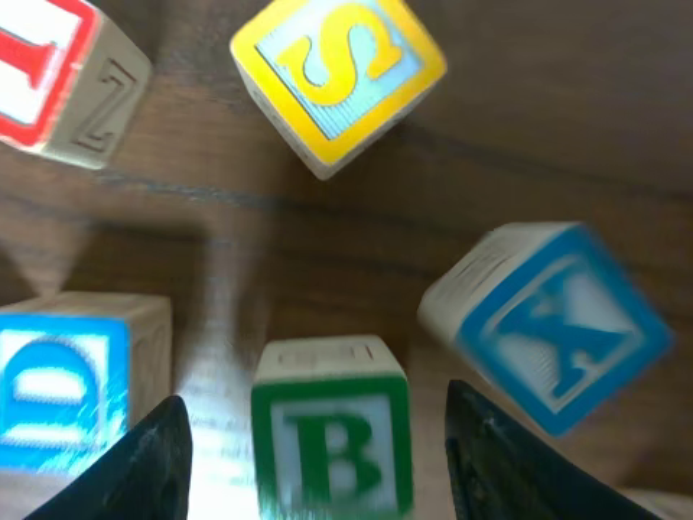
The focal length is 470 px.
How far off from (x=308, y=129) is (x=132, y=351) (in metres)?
0.054

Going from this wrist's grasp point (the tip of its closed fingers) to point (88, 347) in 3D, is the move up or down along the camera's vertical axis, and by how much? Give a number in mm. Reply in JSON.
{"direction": "up", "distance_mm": 18}

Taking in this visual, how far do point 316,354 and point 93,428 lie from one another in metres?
0.047

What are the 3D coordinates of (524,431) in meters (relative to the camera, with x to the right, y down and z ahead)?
(0.027, 0.026, 0.075)

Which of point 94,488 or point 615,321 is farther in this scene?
point 615,321

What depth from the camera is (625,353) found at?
0.093m

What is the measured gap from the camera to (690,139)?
123 mm

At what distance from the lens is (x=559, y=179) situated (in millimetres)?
121

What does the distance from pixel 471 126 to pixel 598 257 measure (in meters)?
0.045

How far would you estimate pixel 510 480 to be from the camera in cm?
6.9

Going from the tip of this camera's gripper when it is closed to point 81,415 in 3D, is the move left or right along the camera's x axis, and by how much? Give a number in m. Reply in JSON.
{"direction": "left", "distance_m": 0.042}

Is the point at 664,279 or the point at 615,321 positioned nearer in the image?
the point at 615,321

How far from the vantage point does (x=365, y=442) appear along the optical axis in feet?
0.294

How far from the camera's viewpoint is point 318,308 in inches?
4.63

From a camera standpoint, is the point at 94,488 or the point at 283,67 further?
the point at 283,67

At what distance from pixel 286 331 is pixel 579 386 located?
0.064 meters

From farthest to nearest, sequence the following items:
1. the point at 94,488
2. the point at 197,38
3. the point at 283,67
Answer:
1. the point at 197,38
2. the point at 283,67
3. the point at 94,488

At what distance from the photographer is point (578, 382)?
0.093 meters

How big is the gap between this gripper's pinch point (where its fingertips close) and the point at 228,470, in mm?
38

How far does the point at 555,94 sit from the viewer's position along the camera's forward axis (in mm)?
119

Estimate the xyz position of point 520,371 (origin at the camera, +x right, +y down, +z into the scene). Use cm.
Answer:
(3.3, 2.1, 9.2)

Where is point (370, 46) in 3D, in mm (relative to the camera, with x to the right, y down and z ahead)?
(4, -38, 84)

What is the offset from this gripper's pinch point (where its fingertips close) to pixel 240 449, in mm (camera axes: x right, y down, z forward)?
(-19, 14, 24)

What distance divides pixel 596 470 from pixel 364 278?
0.079 metres

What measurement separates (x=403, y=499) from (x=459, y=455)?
0.55 inches

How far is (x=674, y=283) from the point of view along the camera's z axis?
12.5 centimetres

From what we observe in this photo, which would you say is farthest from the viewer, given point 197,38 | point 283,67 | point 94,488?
point 197,38
